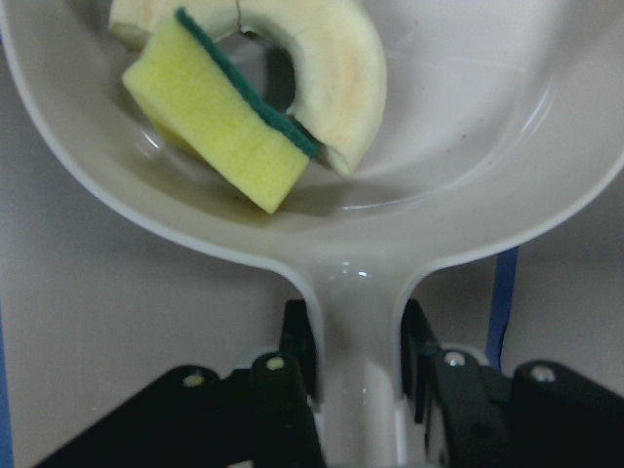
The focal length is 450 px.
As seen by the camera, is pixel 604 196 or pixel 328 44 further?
pixel 604 196

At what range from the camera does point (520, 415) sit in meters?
0.103

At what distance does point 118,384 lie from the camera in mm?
203

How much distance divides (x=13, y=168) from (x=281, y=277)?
0.125 metres

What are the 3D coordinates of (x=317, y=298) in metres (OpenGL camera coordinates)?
(0.000, -0.020, -0.140)

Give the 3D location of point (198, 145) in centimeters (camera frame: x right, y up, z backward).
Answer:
(-3.8, 2.9, -14.7)

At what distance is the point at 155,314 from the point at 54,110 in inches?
3.85

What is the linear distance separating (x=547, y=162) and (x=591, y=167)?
19 millimetres

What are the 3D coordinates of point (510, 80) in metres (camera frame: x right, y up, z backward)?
(0.083, 0.065, -0.193)

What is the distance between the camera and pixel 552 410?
0.315ft

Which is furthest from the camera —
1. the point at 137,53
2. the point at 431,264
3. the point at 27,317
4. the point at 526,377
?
the point at 27,317

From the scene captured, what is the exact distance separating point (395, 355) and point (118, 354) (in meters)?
0.133

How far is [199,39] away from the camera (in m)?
0.141

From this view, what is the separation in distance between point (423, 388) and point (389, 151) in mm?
108

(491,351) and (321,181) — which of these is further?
(491,351)

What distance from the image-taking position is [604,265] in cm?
21.9

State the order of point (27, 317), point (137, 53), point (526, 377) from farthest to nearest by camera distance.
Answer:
point (27, 317), point (137, 53), point (526, 377)

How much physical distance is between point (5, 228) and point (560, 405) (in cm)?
21.4

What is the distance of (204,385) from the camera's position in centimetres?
10.1

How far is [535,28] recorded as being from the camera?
18.9cm

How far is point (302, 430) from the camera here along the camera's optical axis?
83 mm

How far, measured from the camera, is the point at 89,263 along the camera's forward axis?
0.200m

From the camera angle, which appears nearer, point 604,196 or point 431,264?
point 431,264
